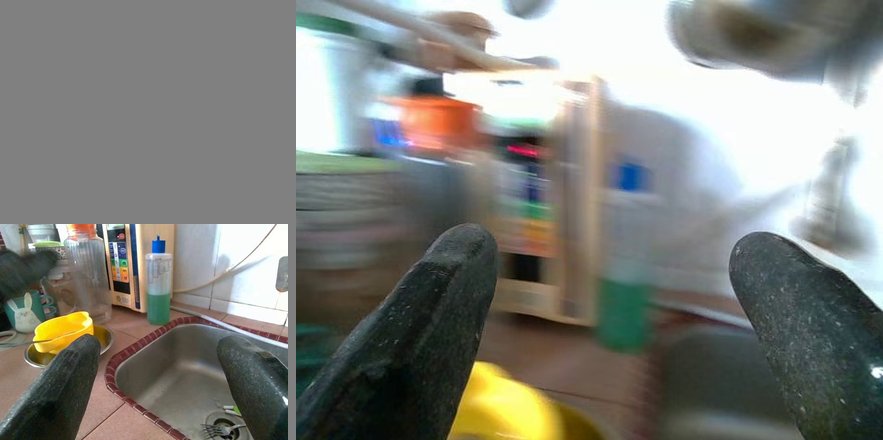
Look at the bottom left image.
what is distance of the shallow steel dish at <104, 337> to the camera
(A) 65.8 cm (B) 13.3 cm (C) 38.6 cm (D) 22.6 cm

(C) 38.6 cm

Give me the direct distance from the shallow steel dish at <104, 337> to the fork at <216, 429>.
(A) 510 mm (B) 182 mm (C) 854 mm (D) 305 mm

(D) 305 mm

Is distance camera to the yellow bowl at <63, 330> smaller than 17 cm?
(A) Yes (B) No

(B) No

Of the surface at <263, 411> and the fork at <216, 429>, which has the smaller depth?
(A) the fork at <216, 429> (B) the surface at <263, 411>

(B) the surface at <263, 411>

